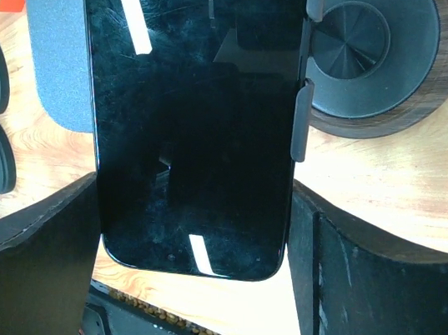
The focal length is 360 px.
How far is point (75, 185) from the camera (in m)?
0.127
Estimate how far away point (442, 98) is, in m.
0.154
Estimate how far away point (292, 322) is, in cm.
23.5
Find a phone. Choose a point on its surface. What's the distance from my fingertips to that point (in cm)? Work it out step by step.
Where the fingertips would meet: pixel (193, 182), depth ≈ 14.9 cm
Phone: pixel (197, 17), depth ≈ 10.0 cm
Forward = object depth − fingertip depth = 10.0 − 14.9 = -4.9 cm
Right of the fingertips ≈ 0.3 cm
Down from the fingertips ≈ -5.2 cm
Total distance = √(forward² + right² + down²) = √((-4.9)² + 0.3² + (-5.2)²) = 7.2 cm
